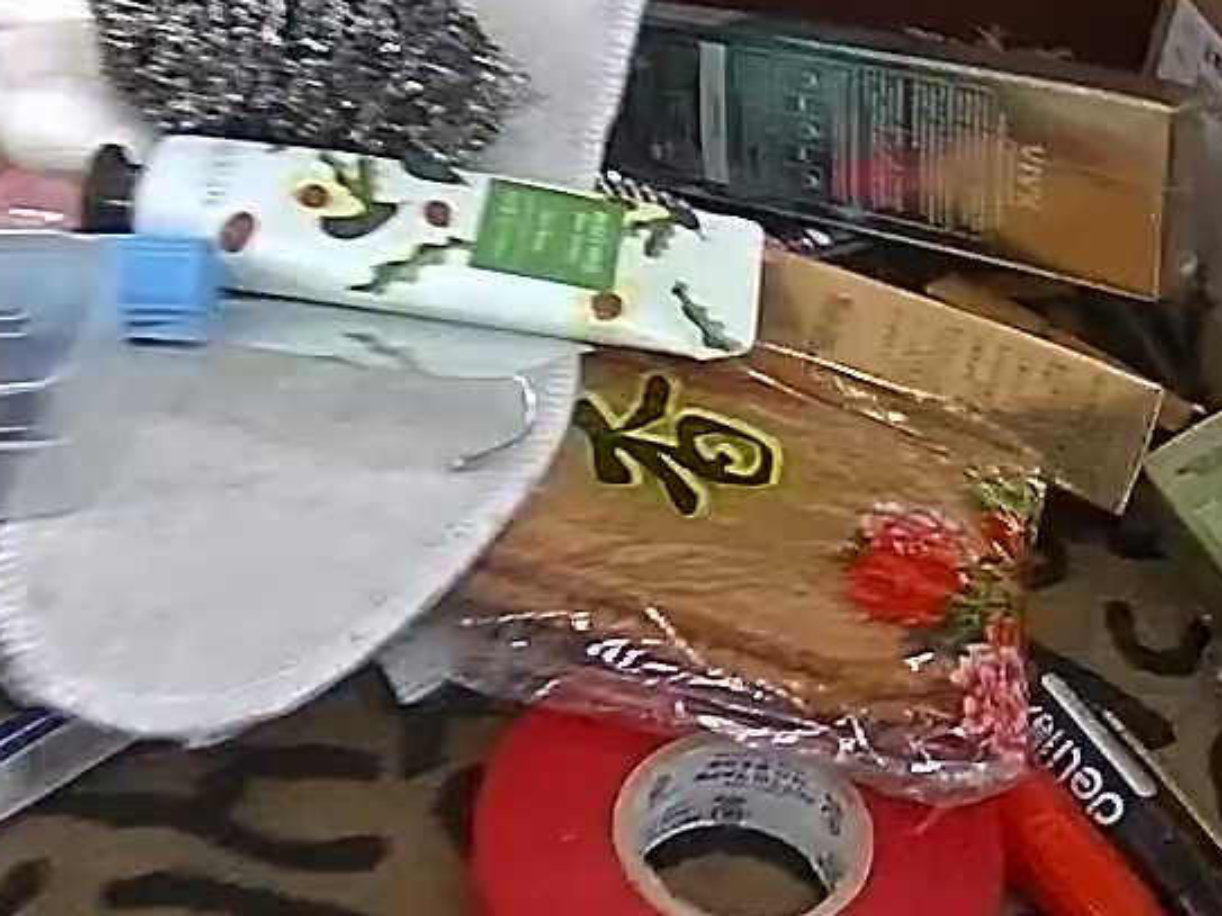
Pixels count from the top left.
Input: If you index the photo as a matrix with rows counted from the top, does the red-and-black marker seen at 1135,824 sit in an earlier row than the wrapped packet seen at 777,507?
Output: no
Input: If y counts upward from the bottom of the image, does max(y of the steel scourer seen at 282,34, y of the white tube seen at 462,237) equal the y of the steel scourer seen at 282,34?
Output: yes
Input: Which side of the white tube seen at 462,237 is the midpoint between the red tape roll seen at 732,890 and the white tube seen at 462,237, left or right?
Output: right
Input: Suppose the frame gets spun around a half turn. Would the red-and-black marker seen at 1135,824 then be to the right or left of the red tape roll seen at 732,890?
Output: left
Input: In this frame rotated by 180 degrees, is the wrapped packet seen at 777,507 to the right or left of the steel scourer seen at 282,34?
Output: left
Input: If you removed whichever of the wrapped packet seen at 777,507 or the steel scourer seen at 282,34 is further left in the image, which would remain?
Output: the wrapped packet
